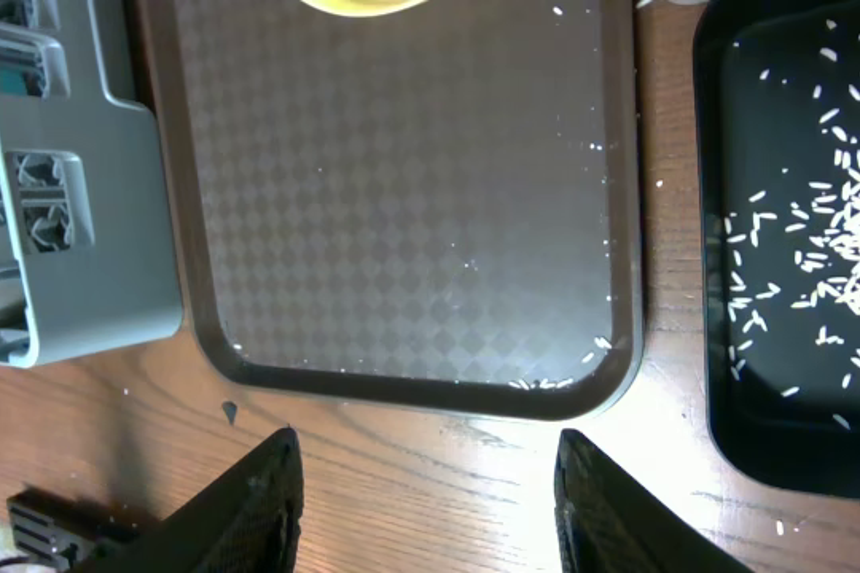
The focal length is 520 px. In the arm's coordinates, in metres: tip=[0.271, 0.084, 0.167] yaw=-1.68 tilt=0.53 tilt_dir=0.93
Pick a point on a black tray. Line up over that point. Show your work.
Black tray: pixel (782, 440)
Spot straight below the gripper: (589, 302)
Gap right in the image ≈ 0.083 m
Gap up in the image ≈ -0.051 m
Image right, in the arm's axes = (cos(yaw), sin(yaw)) = (cos(-1.68), sin(-1.68)) = (-0.109, -0.994)
Image up, in the arm's axes = (-sin(yaw), cos(yaw)) = (0.994, -0.109)
Move = gap right * image right + gap up * image up = 0.083 * (-0.109, -0.994) + (-0.051) * (0.994, -0.109) = (-0.060, -0.077) m
Goal = tip + move = (0.271, 0.084) + (-0.060, -0.077) = (0.211, 0.007) m
Length of the move = sqrt((-0.060)^2 + (-0.077)^2) = 0.098 m
Lined up already (within 0.02 m)? 0.098 >= 0.02, so no
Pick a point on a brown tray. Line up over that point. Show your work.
Brown tray: pixel (403, 188)
Spot straight below the gripper: (589, 302)
Gap right in the image ≈ -0.103 m
Gap up in the image ≈ 0.054 m
Image right, in the arm's axes = (cos(yaw), sin(yaw)) = (cos(-1.68), sin(-1.68)) = (-0.109, -0.994)
Image up, in the arm's axes = (-sin(yaw), cos(yaw)) = (0.994, -0.109)
Move = gap right * image right + gap up * image up = -0.103 * (-0.109, -0.994) + 0.054 * (0.994, -0.109) = (0.065, 0.096) m
Goal = tip + move = (0.271, 0.084) + (0.065, 0.096) = (0.336, 0.180) m
Length of the move = sqrt(0.065^2 + 0.096^2) = 0.116 m
Lined up already (within 0.02 m)? 0.116 >= 0.02, so no
